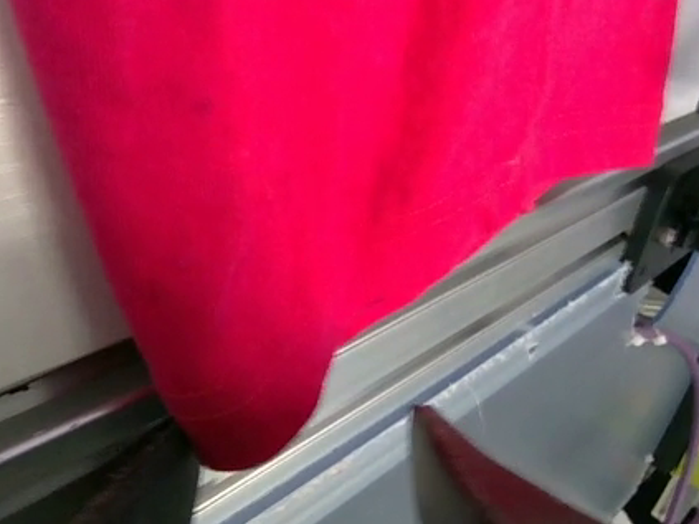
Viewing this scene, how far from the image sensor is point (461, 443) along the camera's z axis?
0.380ft

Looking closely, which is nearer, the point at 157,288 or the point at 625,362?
the point at 157,288

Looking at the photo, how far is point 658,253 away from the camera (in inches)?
13.34

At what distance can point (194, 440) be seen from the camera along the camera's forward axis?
0.435 ft

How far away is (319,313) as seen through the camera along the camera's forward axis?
0.144 metres

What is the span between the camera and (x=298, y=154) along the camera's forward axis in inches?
4.97

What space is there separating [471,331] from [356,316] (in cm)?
8.3

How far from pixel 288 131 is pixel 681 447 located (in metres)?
0.777

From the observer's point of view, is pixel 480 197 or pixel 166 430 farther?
pixel 480 197

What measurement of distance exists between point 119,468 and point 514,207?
0.126m

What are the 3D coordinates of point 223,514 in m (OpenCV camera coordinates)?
(-0.034, 0.068, 0.168)

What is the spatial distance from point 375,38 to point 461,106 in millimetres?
27

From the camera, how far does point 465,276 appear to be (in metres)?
0.213

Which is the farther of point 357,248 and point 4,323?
point 357,248

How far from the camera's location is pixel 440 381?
9.14 inches

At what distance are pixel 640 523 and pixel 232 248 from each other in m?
1.406

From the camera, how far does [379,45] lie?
5.26 inches

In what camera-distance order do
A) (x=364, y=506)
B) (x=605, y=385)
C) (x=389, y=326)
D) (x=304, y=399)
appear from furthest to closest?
(x=605, y=385) > (x=364, y=506) > (x=389, y=326) > (x=304, y=399)

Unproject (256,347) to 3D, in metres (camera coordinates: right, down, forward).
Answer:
(-0.019, 0.017, 0.128)

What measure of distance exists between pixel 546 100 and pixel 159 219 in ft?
0.383

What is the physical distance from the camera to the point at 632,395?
507 mm

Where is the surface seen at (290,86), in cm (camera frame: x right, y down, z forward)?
(-1.1, -3.1, 11.8)

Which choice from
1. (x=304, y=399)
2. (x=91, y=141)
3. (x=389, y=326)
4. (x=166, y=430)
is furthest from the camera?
(x=389, y=326)
